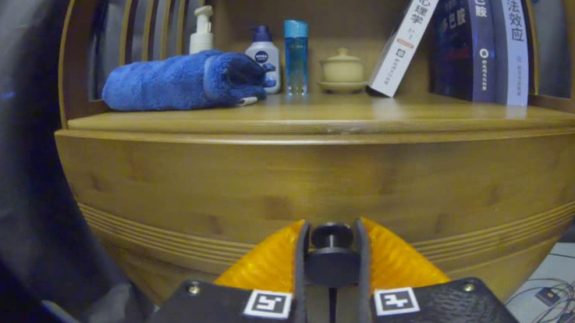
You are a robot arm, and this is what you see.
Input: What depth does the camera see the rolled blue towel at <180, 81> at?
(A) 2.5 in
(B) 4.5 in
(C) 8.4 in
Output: (C) 8.4 in
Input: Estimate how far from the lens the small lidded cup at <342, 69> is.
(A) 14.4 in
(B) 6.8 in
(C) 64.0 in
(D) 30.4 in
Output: (A) 14.4 in
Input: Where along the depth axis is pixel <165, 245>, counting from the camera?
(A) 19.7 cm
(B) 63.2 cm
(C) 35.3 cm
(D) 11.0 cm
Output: (A) 19.7 cm
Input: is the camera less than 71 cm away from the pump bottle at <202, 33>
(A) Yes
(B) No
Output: (A) Yes
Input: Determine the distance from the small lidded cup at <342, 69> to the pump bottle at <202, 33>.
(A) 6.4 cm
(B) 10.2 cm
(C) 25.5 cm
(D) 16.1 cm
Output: (C) 25.5 cm
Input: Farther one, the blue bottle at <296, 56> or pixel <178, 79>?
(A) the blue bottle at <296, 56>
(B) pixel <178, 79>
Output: (A) the blue bottle at <296, 56>
